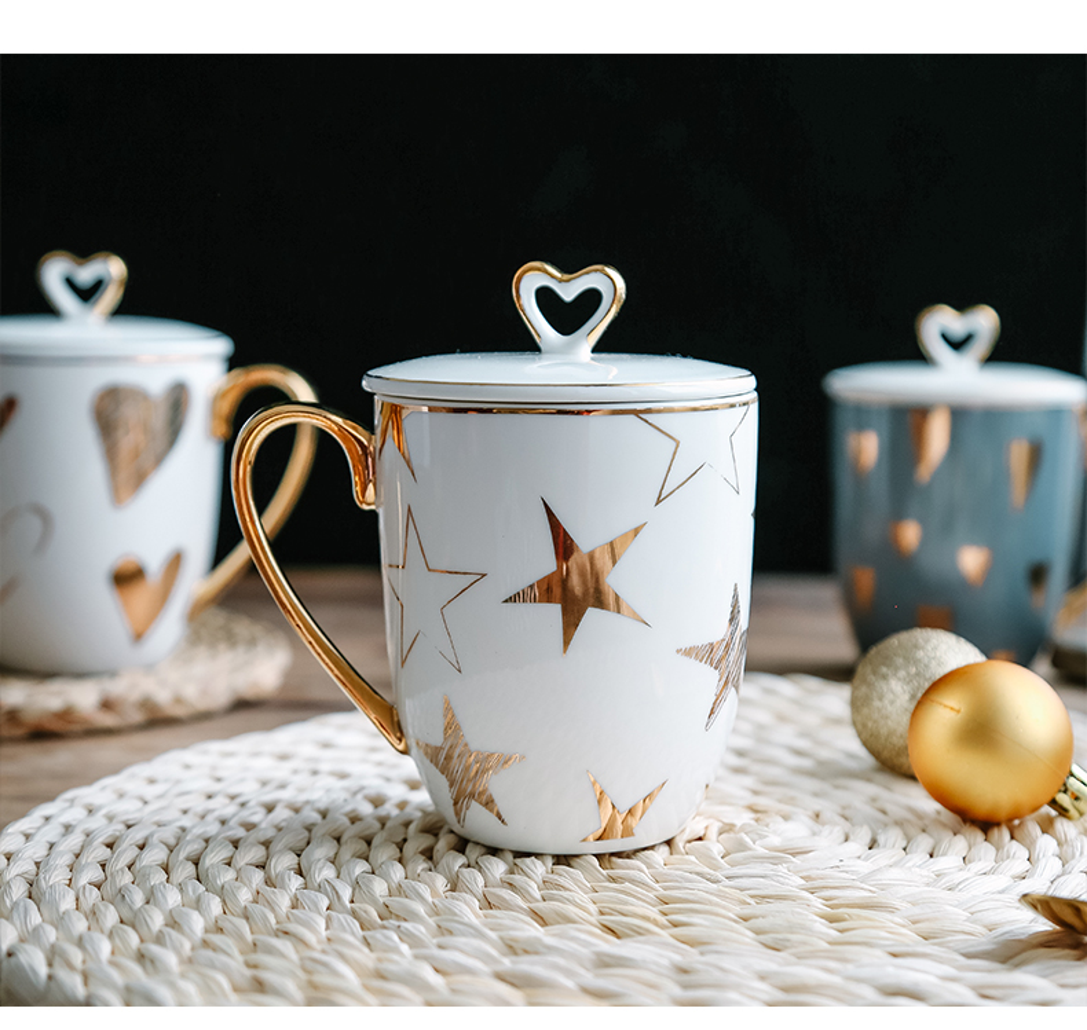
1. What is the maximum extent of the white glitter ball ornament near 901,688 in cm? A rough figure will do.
About 3 centimeters
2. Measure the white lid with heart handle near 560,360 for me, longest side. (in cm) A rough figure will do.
About 8 centimeters
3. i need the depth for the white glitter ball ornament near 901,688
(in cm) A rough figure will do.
About 47 centimeters
